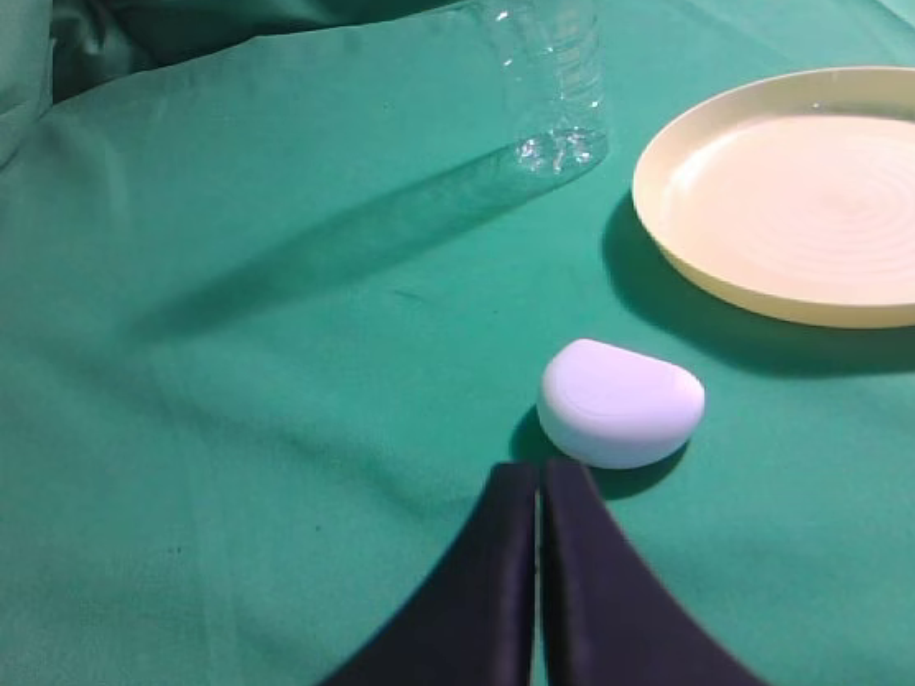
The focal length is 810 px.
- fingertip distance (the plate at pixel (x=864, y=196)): 11.8 in
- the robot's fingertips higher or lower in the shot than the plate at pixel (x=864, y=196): lower
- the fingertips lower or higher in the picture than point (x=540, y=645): higher
